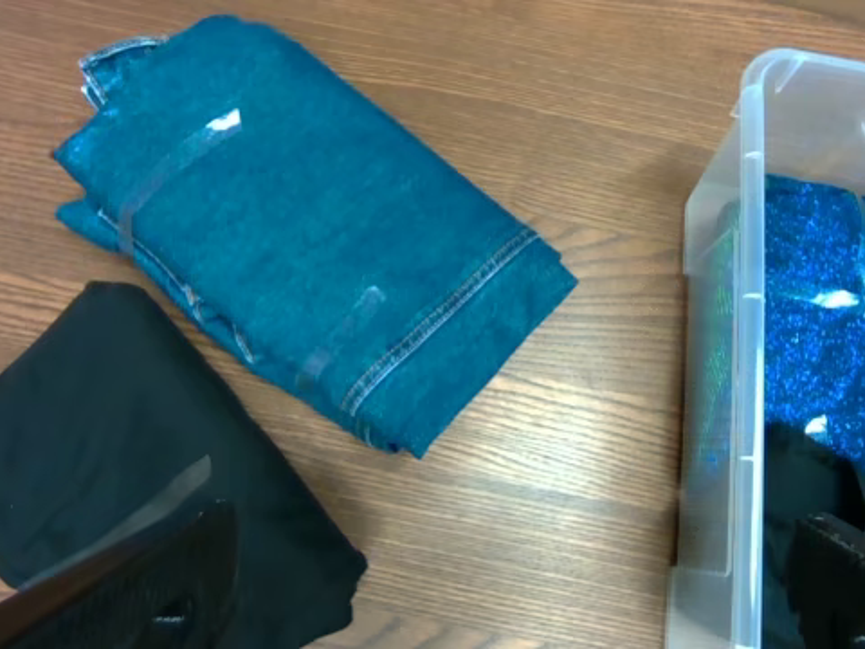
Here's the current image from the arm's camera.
[request] How much lateral travel brings the tool tip in line with the black cloth at pixel (x=109, y=415) (millimetres)? Count right as positive.
[reply] -228
[request] How far should the end effector advance along its axis to be level with the black cloth at pixel (x=109, y=415) (millimetres)?
[reply] 197
